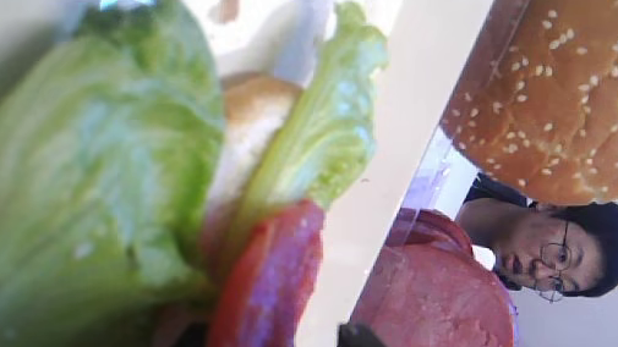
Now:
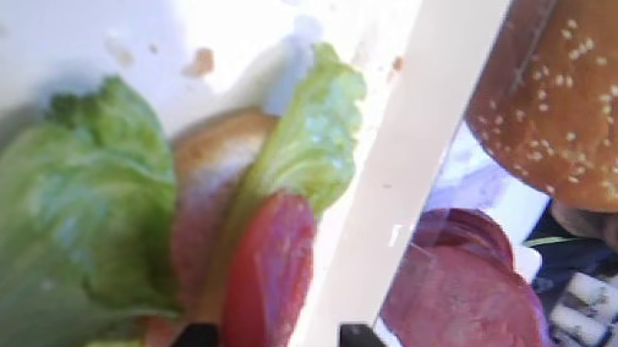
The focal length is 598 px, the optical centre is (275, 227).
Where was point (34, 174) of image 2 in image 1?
[76, 99]
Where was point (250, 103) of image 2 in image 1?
[260, 66]
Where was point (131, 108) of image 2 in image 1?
[187, 30]
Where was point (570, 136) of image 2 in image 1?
[548, 126]
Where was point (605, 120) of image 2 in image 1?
[582, 110]
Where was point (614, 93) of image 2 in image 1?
[593, 83]
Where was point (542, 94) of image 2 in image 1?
[521, 85]
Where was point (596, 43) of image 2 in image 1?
[576, 33]
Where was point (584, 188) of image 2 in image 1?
[555, 181]
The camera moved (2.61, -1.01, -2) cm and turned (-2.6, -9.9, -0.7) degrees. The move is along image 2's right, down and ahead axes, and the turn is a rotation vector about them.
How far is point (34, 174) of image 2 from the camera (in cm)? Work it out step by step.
Match in image 1: (76, 99)
Lens distortion: small
Without the rotation = (76, 99) rotated by (2.6, 9.9, 0.7) degrees = (186, 74)
Disparity in x = 186 - 34 = 152 px
Pixels from centre = 186 - 275 = -89 px
Depth = (focal length * move right - pixels from centre * move ahead) / disparity = (598 * 2.61 - (-89) * (-2)) / 152 = (1560.78 - 178) / 152 = 1382.78 / 152 = 9.1 cm
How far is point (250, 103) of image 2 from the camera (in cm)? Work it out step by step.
Match in image 1: (260, 66)
Lens distortion: small
Without the rotation = (260, 66) rotated by (2.6, 9.9, 0.7) degrees = (367, 35)
Disparity in x = 367 - 250 = 117 px
Pixels from centre = 367 - 275 = 92 px
Depth = (focal length * move right - pixels from centre * move ahead) / disparity = (598 * 2.61 - 92 * (-2)) / 117 = (1560.78 - (-184)) / 117 = 1744.78 / 117 = 14.9 cm
